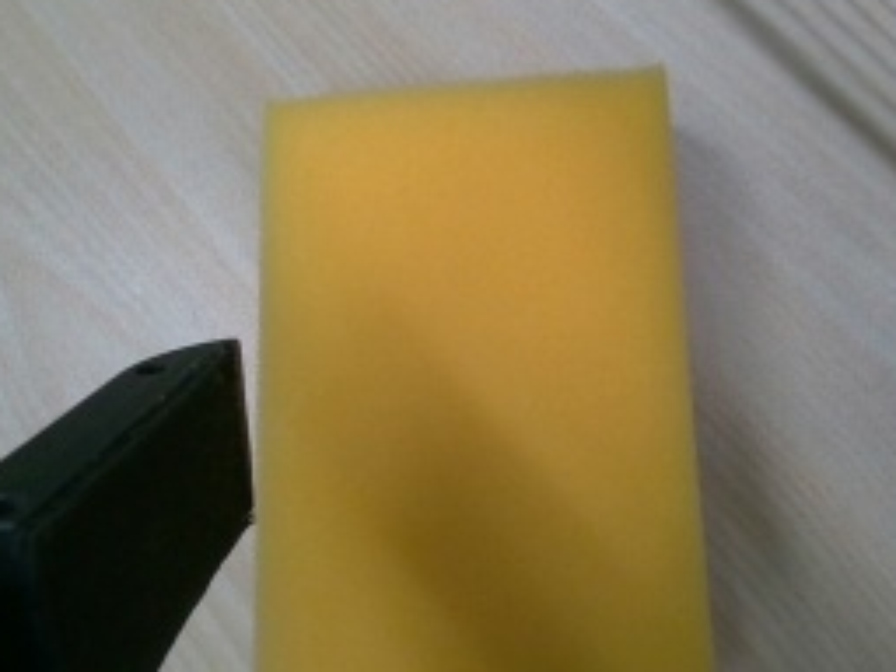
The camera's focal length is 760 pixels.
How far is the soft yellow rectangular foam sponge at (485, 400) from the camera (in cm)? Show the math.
Physical size ≈ 6.5 cm
Endpoints: (264, 400), (687, 400)
Size in pixels = 687 - 264 = 423 px
Distance from the camera = focal length · physical size / size in pixels = 760 · 6.5 / 423 = 11.7 cm
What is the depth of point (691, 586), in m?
0.11
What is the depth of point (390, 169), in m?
0.12
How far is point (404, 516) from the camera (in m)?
0.11
